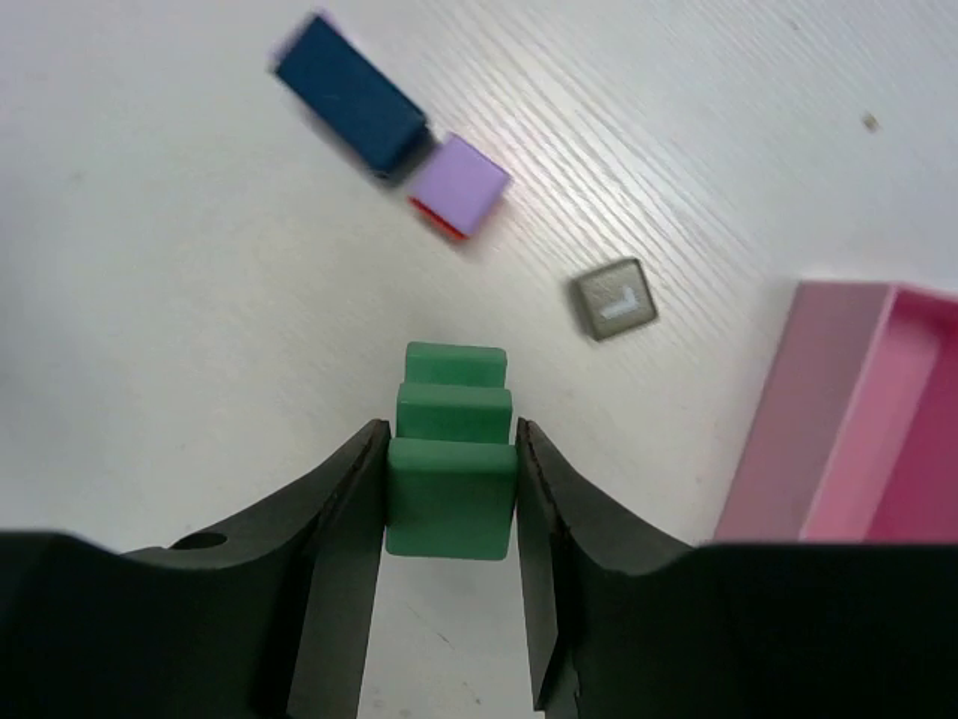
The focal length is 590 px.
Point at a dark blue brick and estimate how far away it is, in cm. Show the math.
Position in the image: (377, 120)
Opposite edges: (295, 41), (410, 153)
Size in pixels = √((410 - 295)² + (153 - 41)²) = 161 px
Actual size ≈ 6.1 cm
Distance from the camera = focal length × actual size / size in pixels = 590 × 6.1 / 161 = 22.4 cm
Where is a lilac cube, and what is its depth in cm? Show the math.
Position in the image: (460, 183)
Opposite edges: (434, 220), (483, 154)
Size in pixels = √((483 - 434)² + (220 - 154)²) = 82 px
Actual size ≈ 3.2 cm
Distance from the camera = focal length × actual size / size in pixels = 590 × 3.2 / 82 = 23.0 cm
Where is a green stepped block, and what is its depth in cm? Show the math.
Position in the image: (446, 412)
Opposite edges: (396, 410), (510, 416)
Size in pixels = √((510 - 396)² + (416 - 410)²) = 114 px
Actual size ≈ 2.9 cm
Distance from the camera = focal length × actual size / size in pixels = 590 × 2.9 / 114 = 15.0 cm
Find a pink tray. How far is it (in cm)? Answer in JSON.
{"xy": [889, 490], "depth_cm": 28.0}
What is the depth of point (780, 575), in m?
0.033
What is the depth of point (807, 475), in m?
0.225
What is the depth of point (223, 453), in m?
0.308
